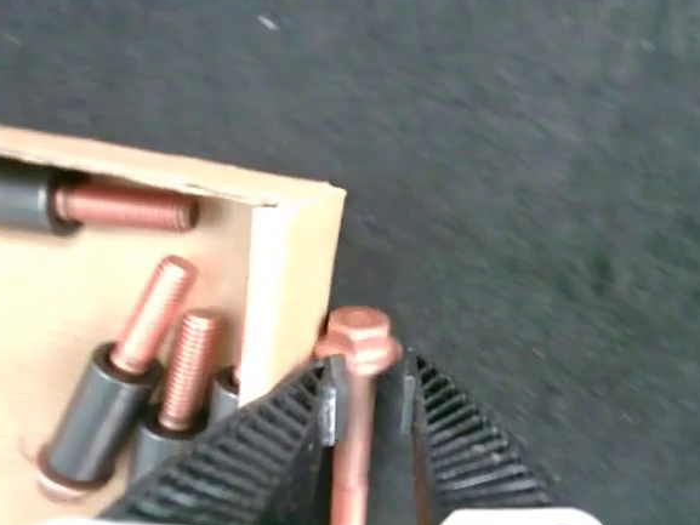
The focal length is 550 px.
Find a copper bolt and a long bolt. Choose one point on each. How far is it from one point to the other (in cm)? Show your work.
Copper bolt: at (168, 286), depth ≈ 13.9 cm
Long bolt: at (187, 371), depth ≈ 14.6 cm
Difference in the image plane ≈ 2.3 cm
Depth difference = 14.6 - 13.9 = 0.7 cm
Straight-line distance = √(difference in the image plane² + depth difference²) = √(2.3² + 0.7²) = 2.4 cm
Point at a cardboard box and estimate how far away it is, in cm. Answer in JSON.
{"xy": [262, 244], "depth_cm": 11.0}
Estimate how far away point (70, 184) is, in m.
0.139
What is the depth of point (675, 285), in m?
0.137
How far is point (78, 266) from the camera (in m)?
0.153
